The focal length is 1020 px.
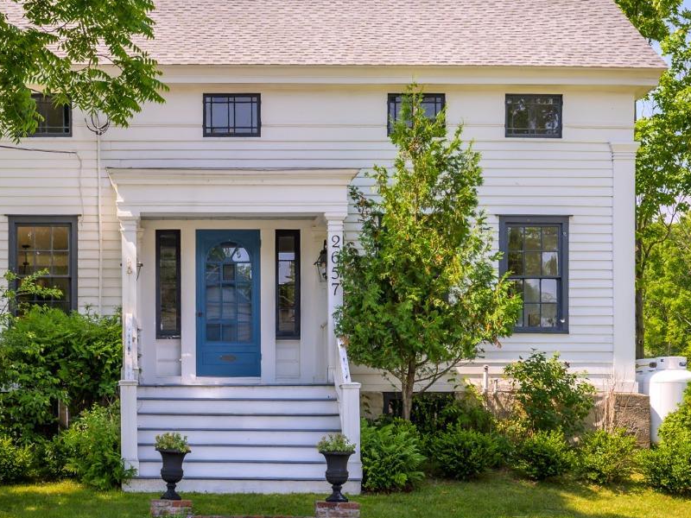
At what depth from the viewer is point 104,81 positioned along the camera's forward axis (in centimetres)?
1153

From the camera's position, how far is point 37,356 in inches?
544

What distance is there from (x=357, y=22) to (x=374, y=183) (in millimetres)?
3224

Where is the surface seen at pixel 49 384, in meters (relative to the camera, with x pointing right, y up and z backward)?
(-4.04, -1.73, -13.77)

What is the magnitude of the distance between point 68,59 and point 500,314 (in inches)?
260

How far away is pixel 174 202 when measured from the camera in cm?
1397

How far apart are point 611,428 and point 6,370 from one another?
8646mm

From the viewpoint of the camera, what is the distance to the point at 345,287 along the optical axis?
14.4 metres

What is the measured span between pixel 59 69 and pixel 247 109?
4270 mm

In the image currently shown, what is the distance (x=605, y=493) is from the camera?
1378 cm

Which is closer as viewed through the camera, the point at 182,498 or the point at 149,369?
the point at 182,498

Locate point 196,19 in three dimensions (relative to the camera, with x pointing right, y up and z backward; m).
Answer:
(-2.49, 4.02, -16.83)

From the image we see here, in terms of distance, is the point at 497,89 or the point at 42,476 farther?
the point at 497,89

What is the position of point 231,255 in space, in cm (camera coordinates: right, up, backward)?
(-173, 4, -1538)

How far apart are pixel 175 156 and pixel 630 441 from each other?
750 centimetres

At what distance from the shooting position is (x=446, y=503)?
500 inches

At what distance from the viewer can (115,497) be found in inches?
482

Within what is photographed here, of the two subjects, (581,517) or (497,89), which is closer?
(581,517)

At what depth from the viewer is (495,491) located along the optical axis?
44.2 ft

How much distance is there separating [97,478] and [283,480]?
7.68 ft

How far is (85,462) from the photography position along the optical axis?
1303 centimetres
